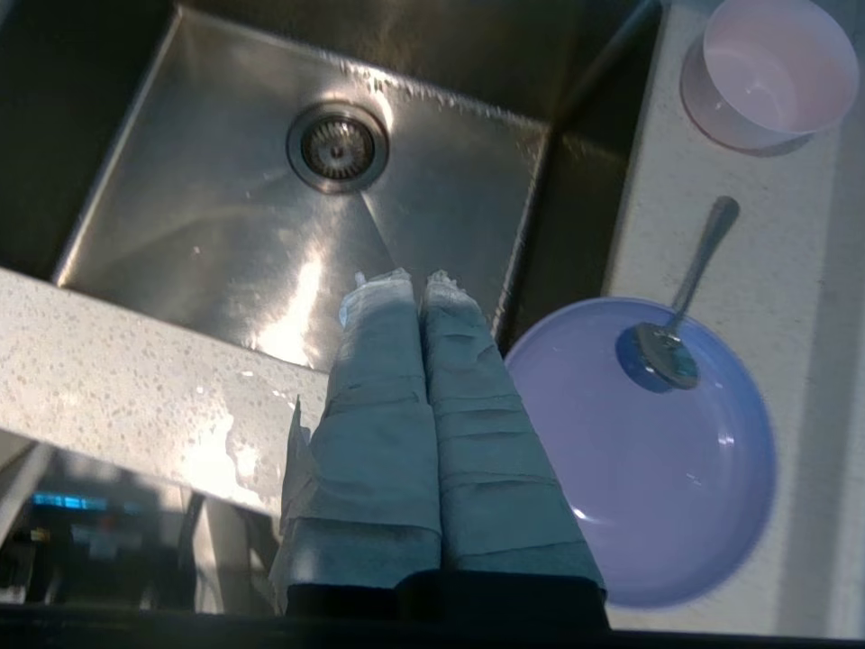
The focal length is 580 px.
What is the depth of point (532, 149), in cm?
69.0
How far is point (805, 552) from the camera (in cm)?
37.1
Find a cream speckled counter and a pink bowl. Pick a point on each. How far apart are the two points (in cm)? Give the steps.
Cream speckled counter: at (4, 360), depth ≈ 37.8 cm
Pink bowl: at (769, 72), depth ≈ 45.7 cm
Difference in the image plane ≈ 60.0 cm
Depth difference = 45.7 − 37.8 = 7.9 cm
Distance = √(difference in the image plane² + depth difference²) = √(60.0² + 7.9²) = 60.5 cm
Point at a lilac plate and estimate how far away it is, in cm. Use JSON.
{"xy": [642, 452], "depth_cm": 39.1}
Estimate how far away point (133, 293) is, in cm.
61.8
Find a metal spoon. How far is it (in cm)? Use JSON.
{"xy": [668, 355], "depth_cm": 38.5}
